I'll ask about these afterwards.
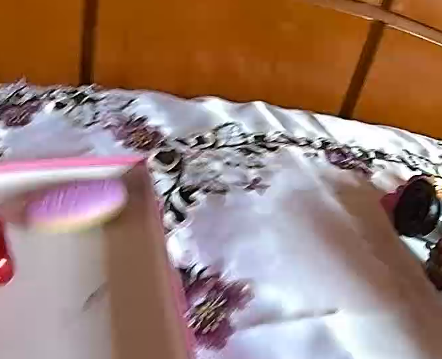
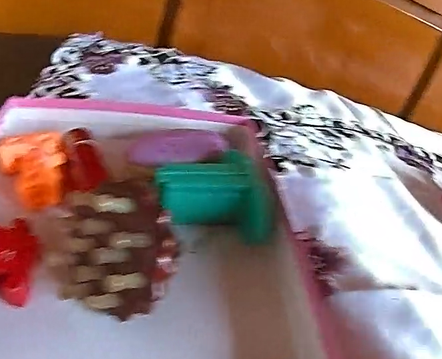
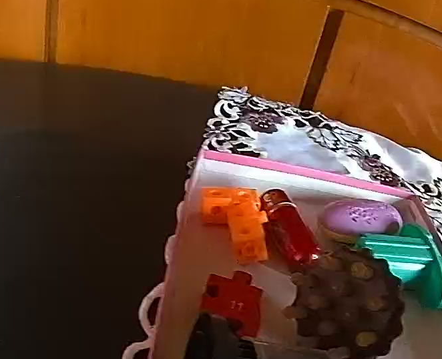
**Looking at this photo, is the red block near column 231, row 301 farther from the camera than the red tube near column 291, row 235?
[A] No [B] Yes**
[A] No

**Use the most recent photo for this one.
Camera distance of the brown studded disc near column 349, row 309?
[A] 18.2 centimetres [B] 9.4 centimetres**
[A] 18.2 centimetres

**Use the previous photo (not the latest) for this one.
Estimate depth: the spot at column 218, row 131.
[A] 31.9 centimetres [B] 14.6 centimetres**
[A] 31.9 centimetres

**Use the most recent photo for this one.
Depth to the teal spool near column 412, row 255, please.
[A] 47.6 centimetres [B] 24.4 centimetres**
[B] 24.4 centimetres

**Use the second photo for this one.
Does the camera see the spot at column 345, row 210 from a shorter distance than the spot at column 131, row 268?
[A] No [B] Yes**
[A] No

